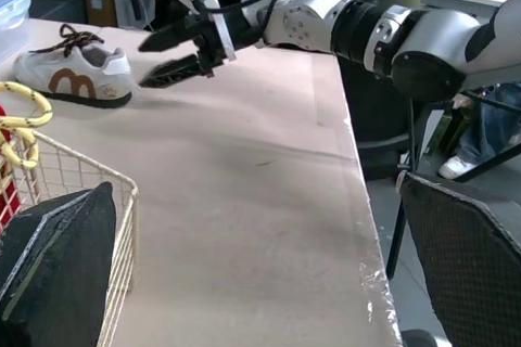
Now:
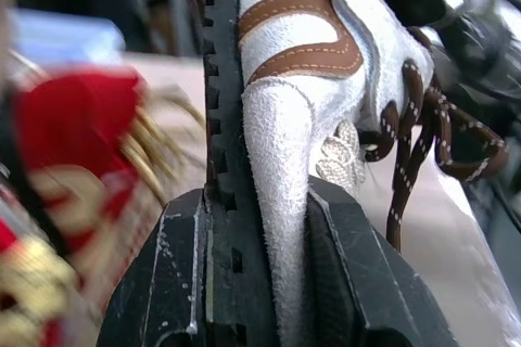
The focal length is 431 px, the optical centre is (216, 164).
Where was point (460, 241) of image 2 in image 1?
[343, 205]
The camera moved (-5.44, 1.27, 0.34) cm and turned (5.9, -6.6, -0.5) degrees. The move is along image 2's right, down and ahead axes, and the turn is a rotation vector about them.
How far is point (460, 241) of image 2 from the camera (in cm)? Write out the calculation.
In image 1: (343, 205)
Lens distortion: small
Without the rotation = (343, 205) rotated by (-5.9, 6.6, 0.5) degrees = (401, 255)
Disparity in x = 401 - 460 = -59 px
Pixels from centre = 401 - 216 = 185 px
Depth = (focal length * move right - pixels from centre * move ahead) / disparity = (431 * (-5.44) - 185 * 0.34) / (-59) = (-2344.64 - 62.9) / (-59) = -2407.54 / (-59) = 40.8 cm
